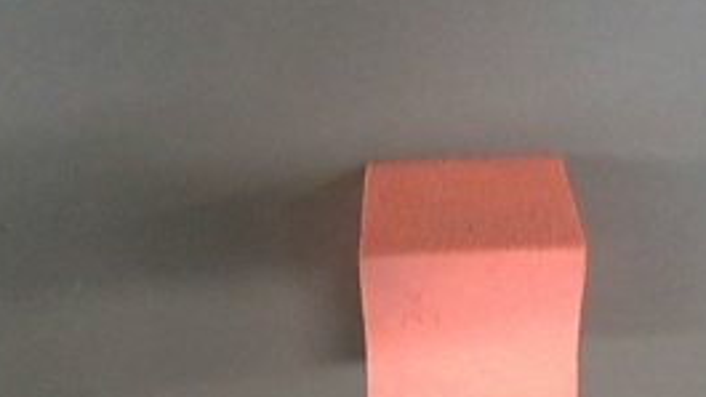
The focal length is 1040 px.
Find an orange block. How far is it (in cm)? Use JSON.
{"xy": [472, 257], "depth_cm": 26.8}
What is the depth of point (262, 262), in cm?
33.2
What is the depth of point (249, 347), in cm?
34.7
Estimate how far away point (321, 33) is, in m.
0.29
